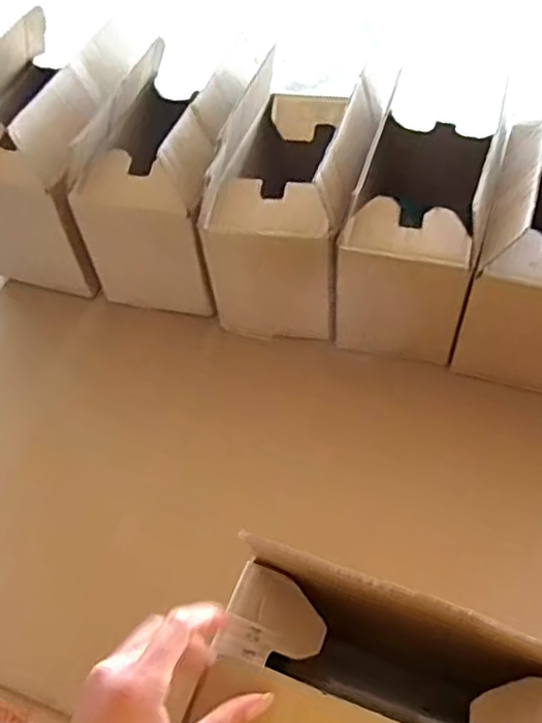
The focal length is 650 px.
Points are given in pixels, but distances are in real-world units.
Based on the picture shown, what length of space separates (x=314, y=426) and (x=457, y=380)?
0.17 metres

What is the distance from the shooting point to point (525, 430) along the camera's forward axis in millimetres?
695

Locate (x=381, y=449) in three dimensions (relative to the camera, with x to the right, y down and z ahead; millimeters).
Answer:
(129, 103, 738)

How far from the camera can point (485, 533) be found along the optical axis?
691 mm

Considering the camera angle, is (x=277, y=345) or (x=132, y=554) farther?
(x=277, y=345)

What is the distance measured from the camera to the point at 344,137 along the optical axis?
0.61 m

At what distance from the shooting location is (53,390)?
2.411ft

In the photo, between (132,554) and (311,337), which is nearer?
(132,554)

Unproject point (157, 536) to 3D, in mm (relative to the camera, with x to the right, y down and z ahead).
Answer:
(-117, 183, 668)

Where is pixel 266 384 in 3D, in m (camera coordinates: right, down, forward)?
(-0.004, 0.028, 0.743)

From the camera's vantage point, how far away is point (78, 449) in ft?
2.30

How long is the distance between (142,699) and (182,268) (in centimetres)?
51.2

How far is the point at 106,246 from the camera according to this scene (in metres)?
0.74

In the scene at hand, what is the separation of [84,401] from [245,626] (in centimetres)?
39.0

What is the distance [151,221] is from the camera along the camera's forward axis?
2.342ft

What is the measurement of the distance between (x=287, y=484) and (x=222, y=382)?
138mm

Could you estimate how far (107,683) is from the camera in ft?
1.06

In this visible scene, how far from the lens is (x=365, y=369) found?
0.74 metres

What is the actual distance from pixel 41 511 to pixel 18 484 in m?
0.04

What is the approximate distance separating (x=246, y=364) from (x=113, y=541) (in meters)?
0.24

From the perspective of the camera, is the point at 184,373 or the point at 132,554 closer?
the point at 132,554
